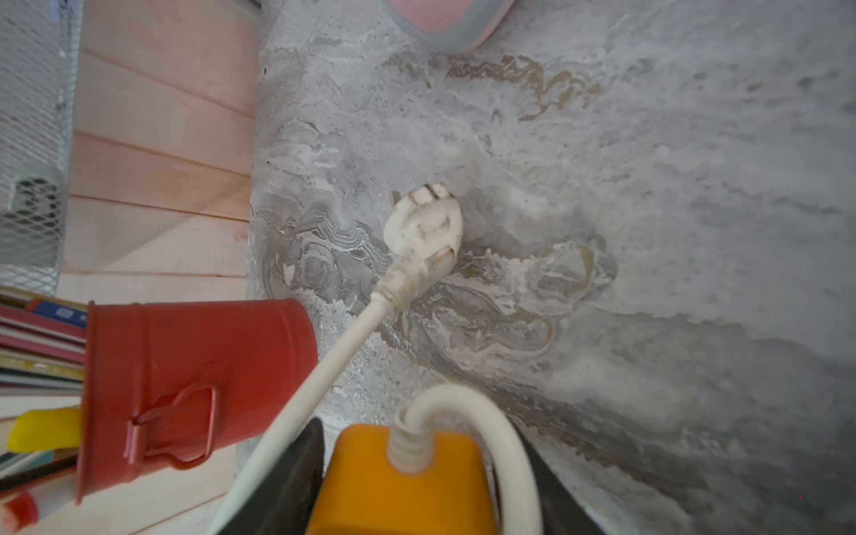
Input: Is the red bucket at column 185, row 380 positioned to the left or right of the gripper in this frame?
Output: Left, I think.
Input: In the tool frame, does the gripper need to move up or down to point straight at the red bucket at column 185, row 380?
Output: You'd move down.
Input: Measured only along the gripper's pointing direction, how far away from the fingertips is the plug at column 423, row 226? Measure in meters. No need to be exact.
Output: Estimated 0.05 meters.
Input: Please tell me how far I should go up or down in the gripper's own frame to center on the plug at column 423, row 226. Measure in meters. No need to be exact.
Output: Go 0.05 meters up.
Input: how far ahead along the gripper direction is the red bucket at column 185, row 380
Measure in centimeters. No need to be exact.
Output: I'd say 5 centimeters.
